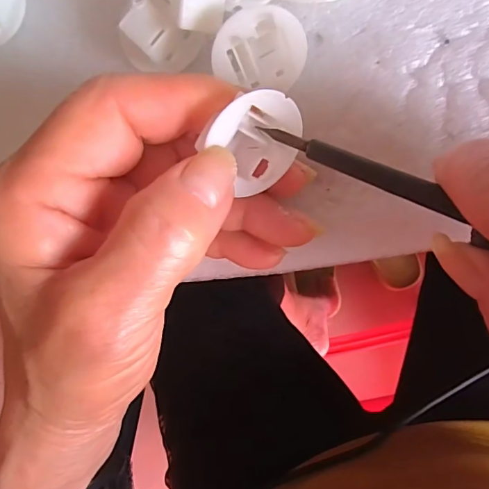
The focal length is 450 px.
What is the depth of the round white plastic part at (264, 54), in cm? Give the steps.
Edge pixels: (211, 50), (307, 50)
True size: about 3.3 cm
Size in the image = 307 - 211 = 96 px
Distance = focal length * true size / size in the image = 450 * 3.3 / 96 = 15.5 cm
